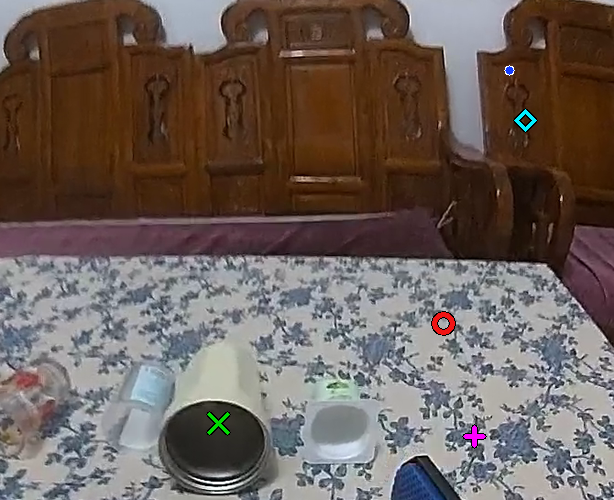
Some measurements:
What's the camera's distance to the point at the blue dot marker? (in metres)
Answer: Approx. 1.492 metres
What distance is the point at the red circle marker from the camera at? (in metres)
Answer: Approx. 0.725 metres
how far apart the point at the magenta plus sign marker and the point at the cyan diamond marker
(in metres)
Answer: Approx. 1.227 metres
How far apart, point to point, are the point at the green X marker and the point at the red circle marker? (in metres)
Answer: Approx. 0.379 metres
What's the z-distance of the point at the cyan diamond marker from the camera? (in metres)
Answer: Approx. 1.505 metres
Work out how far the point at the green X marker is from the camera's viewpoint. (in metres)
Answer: Approx. 0.446 metres
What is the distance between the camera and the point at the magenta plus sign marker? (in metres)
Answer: Approx. 0.508 metres
